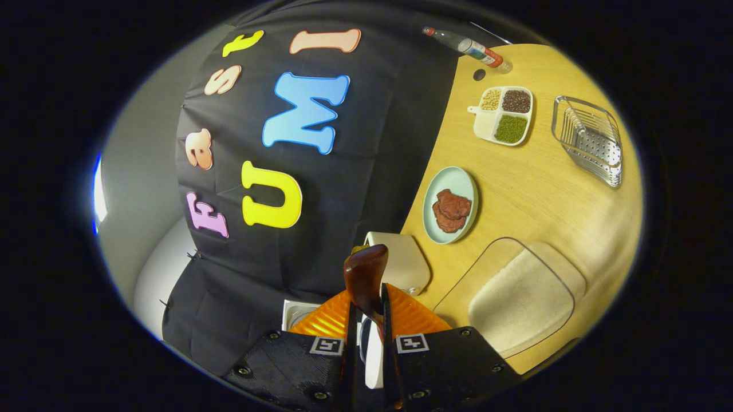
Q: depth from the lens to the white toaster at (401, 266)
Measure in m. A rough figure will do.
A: 0.44 metres
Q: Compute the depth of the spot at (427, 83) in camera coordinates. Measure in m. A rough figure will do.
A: 0.50 metres
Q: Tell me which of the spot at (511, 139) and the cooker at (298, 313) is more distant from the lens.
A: The cooker at (298, 313)
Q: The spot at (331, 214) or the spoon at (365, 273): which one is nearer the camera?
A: The spoon at (365, 273)
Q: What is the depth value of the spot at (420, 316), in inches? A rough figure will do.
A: 4 inches
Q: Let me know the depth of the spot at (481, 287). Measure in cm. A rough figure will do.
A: 29 centimetres
